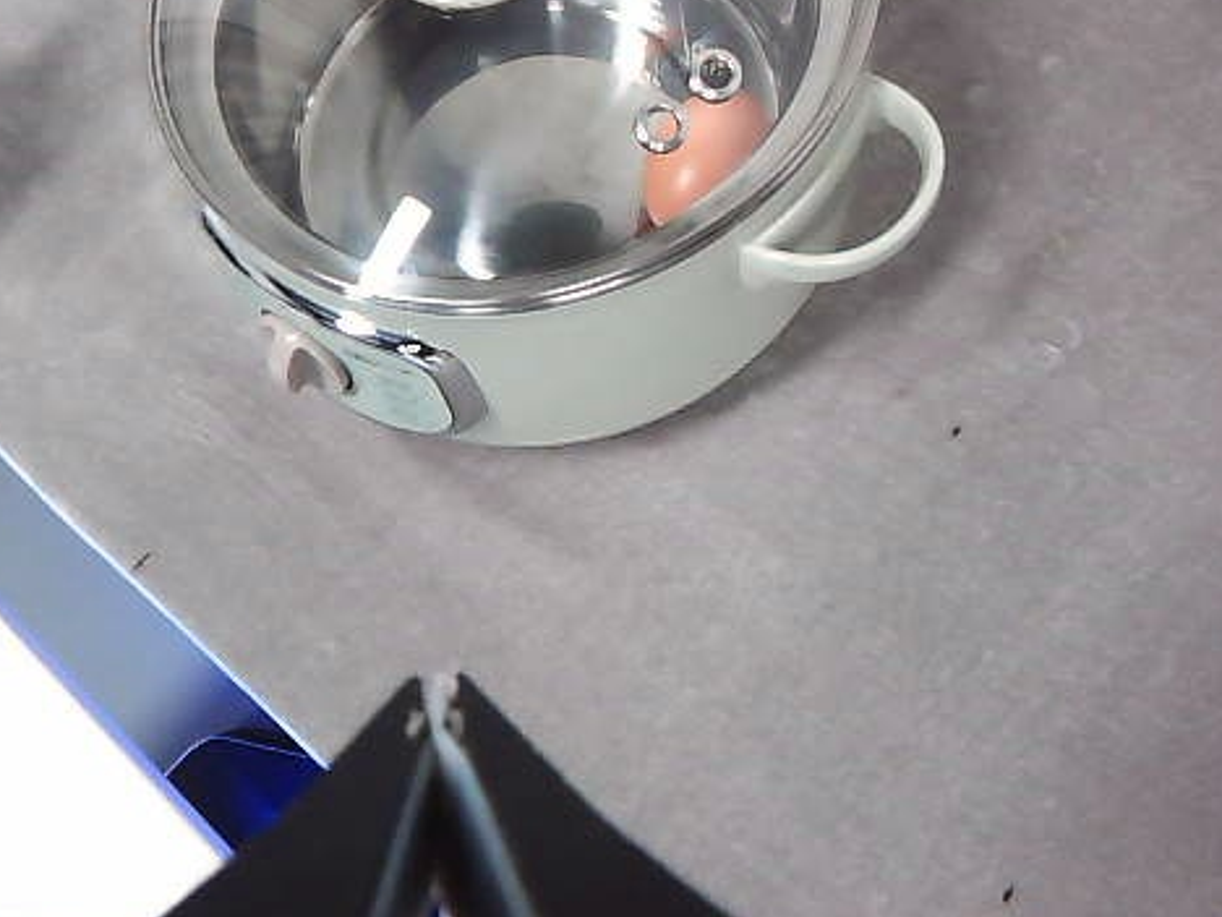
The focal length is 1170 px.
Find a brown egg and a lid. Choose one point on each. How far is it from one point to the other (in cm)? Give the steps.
Brown egg: pixel (721, 131), depth ≈ 44.1 cm
Lid: pixel (460, 84), depth ≈ 52.2 cm
Difference across the image ≈ 10.6 cm
Depth difference = 52.2 − 44.1 = 8.1 cm
Straight-line distance = √(difference across the image² + depth difference²) = √(10.6² + 8.1²) = 13.3 cm
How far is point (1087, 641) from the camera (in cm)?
41.7
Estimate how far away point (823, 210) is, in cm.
37.0
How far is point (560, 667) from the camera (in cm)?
45.1
